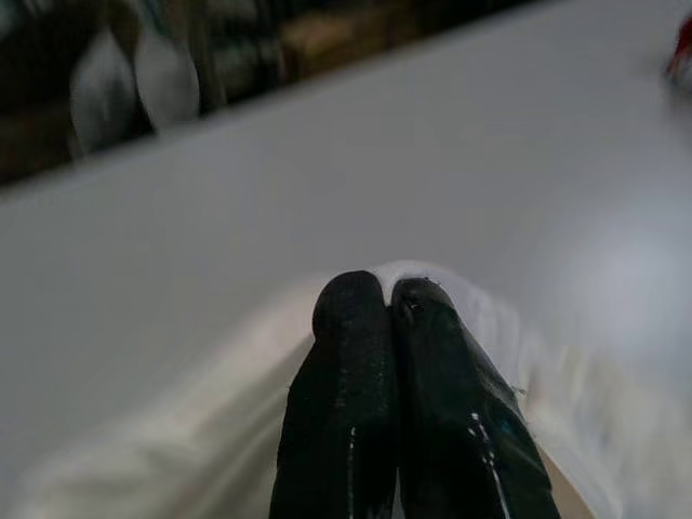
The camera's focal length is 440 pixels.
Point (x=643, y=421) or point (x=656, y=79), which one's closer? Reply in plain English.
point (x=643, y=421)
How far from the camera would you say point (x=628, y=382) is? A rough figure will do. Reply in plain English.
Looks like 224 millimeters.
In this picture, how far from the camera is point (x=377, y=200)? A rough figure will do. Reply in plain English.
Estimated at 367 millimeters.
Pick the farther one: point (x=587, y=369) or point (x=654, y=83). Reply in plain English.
Point (x=654, y=83).
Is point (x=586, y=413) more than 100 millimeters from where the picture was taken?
yes
